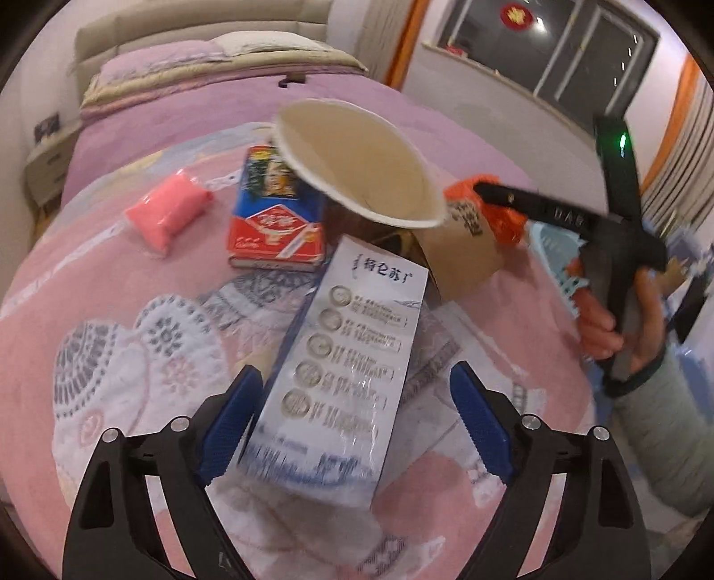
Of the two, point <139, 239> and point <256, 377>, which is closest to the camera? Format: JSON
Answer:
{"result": "point <256, 377>"}
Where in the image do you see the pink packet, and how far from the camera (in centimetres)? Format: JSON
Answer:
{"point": [170, 212], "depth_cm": 15}
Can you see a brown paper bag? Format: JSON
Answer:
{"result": true}
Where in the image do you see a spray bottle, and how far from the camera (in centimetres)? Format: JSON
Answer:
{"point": null, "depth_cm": null}
